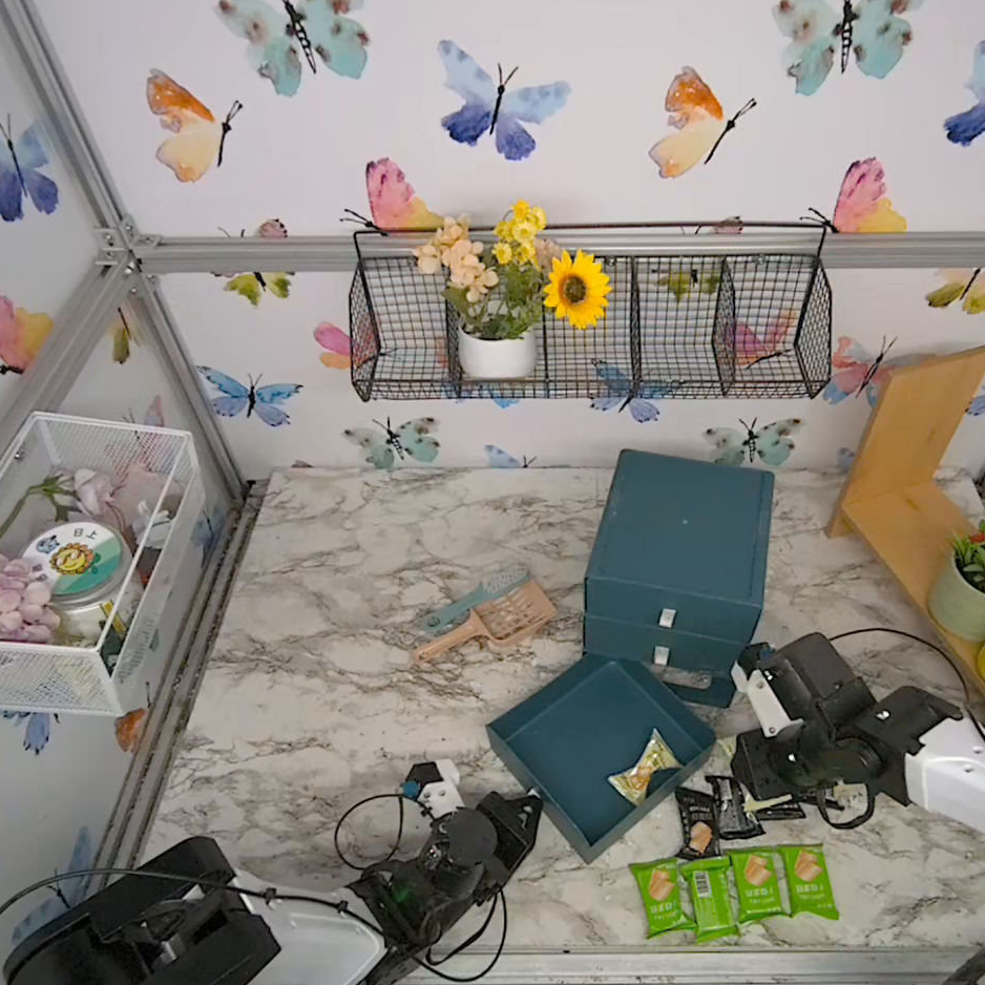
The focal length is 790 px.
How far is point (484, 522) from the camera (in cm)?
118.4
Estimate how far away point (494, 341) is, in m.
0.928
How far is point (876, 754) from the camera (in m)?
0.602
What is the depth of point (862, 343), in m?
1.089
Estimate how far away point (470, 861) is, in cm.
66.6
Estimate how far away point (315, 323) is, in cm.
105.0
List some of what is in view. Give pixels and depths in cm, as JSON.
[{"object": "teal bottom drawer", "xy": [571, 742], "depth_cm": 95.0}, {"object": "small wooden dustpan brush", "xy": [508, 609], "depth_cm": 108.2}, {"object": "round green tin", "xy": [84, 564], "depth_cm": 66.5}, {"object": "wooden zigzag shelf", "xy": [893, 515], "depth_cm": 110.4}, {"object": "white flower pot with sunflower", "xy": [502, 286], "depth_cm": 87.8}, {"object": "teal drawer cabinet", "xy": [675, 569], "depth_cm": 83.9}]
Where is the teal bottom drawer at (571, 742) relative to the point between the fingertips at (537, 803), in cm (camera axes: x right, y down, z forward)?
3.8, -5.3, 6.7
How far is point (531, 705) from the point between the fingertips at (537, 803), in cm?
11.2
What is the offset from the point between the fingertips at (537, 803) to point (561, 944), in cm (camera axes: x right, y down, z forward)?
2.8, 12.8, -6.0
